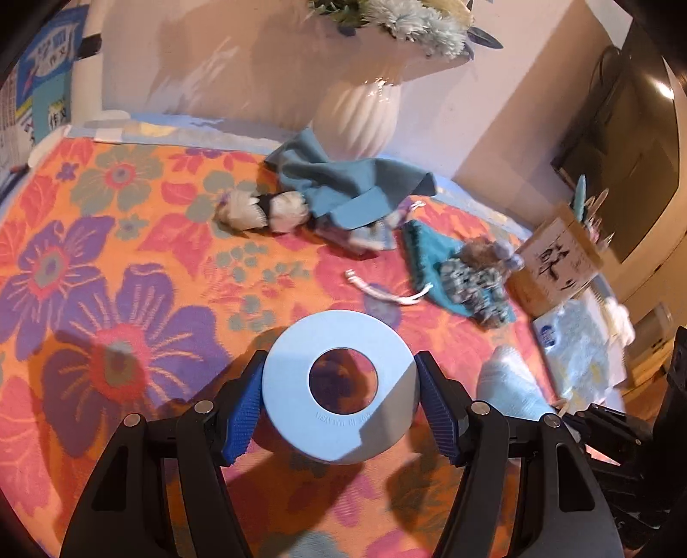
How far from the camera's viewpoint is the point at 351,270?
0.587 ft

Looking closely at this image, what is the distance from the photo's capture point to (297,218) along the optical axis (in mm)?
173

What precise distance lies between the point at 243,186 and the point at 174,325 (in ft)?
0.425

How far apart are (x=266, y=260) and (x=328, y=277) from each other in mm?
42

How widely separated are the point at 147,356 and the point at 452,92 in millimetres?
467

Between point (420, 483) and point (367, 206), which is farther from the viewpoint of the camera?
point (367, 206)

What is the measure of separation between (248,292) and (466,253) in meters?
0.183

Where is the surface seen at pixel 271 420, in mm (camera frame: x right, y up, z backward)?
(-27, -52, -90)

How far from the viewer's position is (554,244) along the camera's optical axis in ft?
0.695

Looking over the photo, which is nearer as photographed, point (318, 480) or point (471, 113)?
point (318, 480)

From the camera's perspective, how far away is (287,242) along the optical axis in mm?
179

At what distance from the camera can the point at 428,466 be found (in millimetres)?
119

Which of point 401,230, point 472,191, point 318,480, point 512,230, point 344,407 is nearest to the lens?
point 318,480

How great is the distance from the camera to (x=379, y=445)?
0.087 m

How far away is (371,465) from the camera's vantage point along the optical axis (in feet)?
0.367

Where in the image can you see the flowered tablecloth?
[107, 266]

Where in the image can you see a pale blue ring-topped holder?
[341, 389]

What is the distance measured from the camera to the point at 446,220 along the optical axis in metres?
0.293

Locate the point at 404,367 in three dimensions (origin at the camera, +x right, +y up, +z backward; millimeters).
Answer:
(27, -34, -107)
